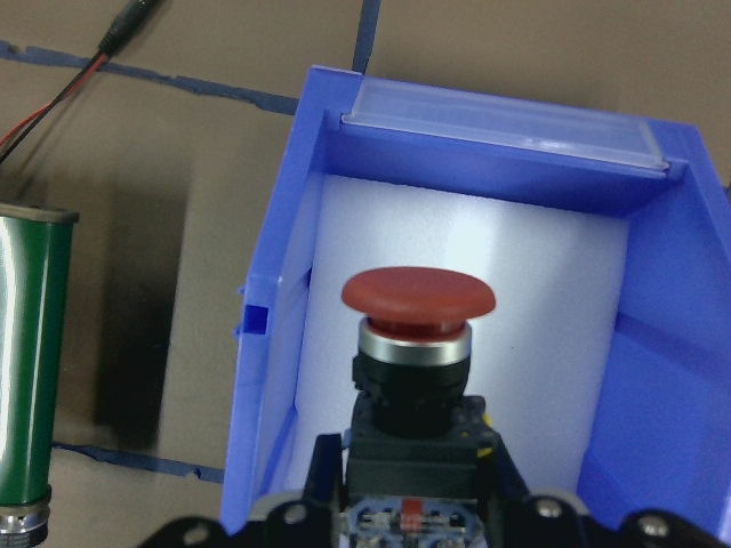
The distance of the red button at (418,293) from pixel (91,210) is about 26.6 centimetres.
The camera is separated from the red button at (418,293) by 13.6 centimetres.
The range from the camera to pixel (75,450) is 34.5 centimetres.
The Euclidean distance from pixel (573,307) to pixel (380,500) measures 21.9 centimetres.
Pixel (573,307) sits 30.0 centimetres from the camera.
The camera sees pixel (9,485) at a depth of 27.1 centimetres.
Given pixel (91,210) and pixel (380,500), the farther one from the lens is pixel (91,210).
